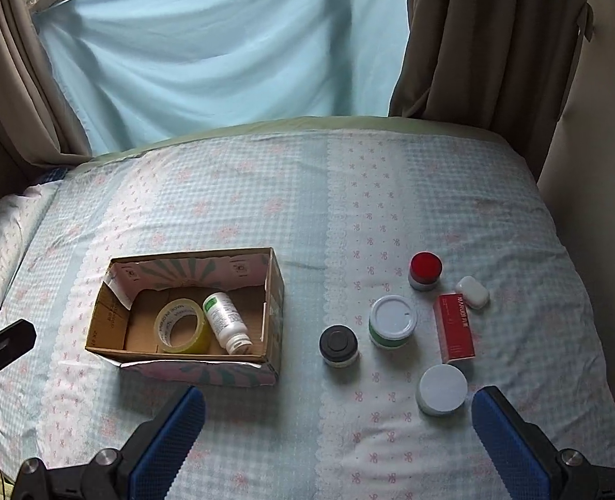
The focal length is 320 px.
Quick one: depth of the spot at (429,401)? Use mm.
The depth is 360 millimeters.
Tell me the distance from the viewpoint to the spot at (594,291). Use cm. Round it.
Depth: 55 centimeters.
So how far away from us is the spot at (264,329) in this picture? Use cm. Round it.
39 centimeters from the camera.
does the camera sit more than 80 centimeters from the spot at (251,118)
yes
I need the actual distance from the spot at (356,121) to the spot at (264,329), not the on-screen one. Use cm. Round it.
About 65 centimeters apart.
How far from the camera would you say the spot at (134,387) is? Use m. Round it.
About 0.45 meters.
